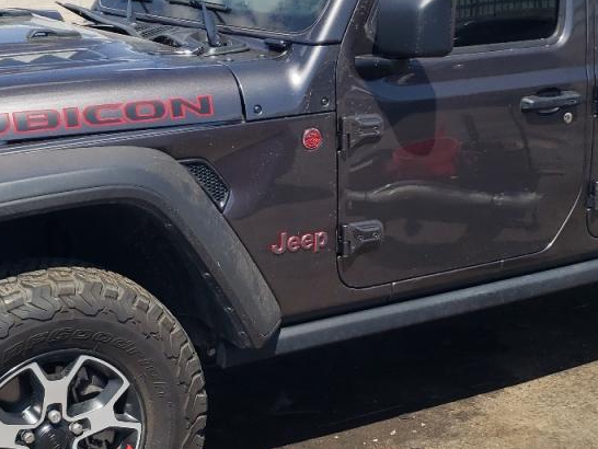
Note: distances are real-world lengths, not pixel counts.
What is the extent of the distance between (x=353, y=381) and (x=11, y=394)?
188 centimetres

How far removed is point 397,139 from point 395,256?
15.0 inches

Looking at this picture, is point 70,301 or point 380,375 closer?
point 70,301

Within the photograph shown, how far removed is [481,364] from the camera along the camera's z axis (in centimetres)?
484

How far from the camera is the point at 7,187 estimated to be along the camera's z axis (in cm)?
288

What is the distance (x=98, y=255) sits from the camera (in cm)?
348

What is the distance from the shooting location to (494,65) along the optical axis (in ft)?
12.6

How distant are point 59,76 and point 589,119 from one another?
1.90 metres

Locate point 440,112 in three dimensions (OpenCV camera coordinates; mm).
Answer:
(447, -354, 3681)

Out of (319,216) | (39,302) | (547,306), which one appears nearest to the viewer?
(39,302)

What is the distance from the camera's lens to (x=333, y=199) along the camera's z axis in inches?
139

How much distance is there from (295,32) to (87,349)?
1.19 meters

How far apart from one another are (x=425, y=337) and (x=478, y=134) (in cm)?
156

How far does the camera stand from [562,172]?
406 centimetres

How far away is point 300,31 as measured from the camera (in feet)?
11.6

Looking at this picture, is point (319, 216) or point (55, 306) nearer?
point (55, 306)

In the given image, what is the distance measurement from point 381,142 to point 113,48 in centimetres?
87

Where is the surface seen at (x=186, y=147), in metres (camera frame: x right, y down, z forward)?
(-0.31, -0.22, 3.24)

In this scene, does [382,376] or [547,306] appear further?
[547,306]

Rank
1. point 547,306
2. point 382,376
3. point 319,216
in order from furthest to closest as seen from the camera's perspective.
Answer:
point 547,306 → point 382,376 → point 319,216

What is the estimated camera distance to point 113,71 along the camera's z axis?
10.6 feet

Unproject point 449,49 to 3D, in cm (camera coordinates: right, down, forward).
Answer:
(44, -52, 345)

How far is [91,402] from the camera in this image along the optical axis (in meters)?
3.13
